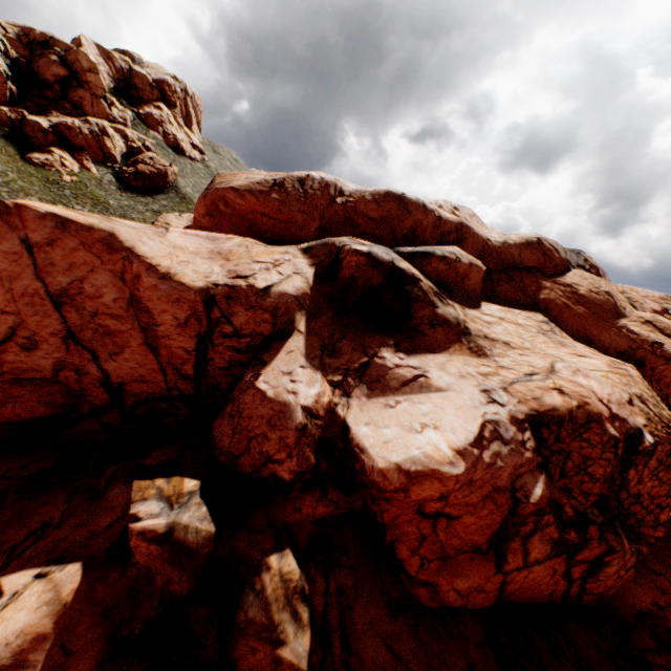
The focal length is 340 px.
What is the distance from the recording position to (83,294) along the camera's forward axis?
16.3 m

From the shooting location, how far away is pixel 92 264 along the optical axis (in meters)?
16.3

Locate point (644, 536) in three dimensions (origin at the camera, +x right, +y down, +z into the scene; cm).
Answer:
(1358, 883, 1476)

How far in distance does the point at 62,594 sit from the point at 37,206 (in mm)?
16312

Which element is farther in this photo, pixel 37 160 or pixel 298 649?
pixel 37 160

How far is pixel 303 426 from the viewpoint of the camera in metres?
13.6

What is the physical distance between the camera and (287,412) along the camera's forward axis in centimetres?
1353

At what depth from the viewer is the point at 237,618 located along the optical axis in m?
10.6

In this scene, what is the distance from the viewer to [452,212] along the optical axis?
34.0 m

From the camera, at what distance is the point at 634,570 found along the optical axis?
1504 centimetres

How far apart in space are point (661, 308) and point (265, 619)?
41.3m

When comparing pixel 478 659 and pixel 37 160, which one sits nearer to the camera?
pixel 478 659

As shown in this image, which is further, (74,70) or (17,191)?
(74,70)

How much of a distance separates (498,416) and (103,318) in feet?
61.4

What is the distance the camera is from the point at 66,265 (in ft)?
52.7

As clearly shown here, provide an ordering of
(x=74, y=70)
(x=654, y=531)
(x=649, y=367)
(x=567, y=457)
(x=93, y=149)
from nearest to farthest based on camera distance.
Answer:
(x=567, y=457) → (x=654, y=531) → (x=649, y=367) → (x=93, y=149) → (x=74, y=70)

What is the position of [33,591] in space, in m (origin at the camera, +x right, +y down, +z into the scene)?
(-9.57, 8.11, 10.62)

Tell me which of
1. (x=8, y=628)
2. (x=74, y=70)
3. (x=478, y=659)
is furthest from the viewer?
(x=74, y=70)

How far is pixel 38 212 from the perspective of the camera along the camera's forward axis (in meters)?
15.7

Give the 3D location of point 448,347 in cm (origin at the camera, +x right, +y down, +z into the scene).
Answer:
(600, 64, 1788)

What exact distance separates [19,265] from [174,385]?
28.4 feet

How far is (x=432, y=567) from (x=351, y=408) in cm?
662

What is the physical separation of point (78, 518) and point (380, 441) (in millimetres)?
11770
